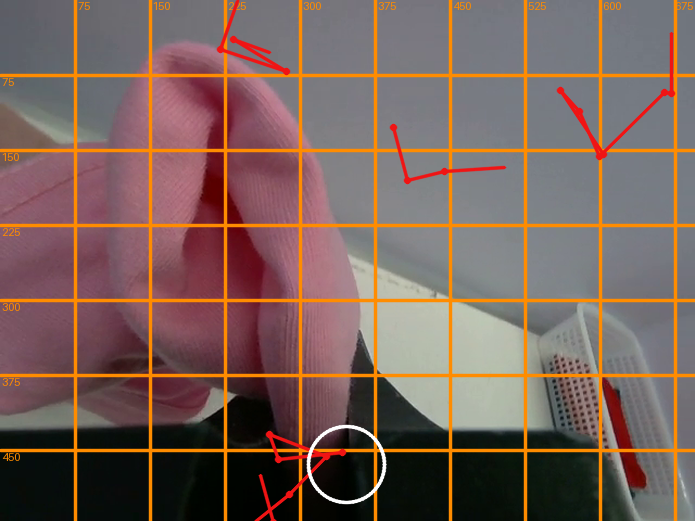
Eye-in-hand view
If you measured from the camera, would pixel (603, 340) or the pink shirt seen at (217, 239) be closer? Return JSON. {"answer": "pink shirt seen at (217, 239)"}
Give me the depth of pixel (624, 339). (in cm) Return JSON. {"answer_cm": 85.3}
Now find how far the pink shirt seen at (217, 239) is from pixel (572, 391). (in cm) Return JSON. {"answer_cm": 75.7}
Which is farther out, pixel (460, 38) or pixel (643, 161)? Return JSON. {"answer": "pixel (643, 161)"}
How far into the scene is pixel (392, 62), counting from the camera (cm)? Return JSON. {"answer_cm": 34.0}
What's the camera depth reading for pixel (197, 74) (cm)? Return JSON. {"answer_cm": 8.6}
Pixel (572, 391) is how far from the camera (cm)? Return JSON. {"answer_cm": 70.6}
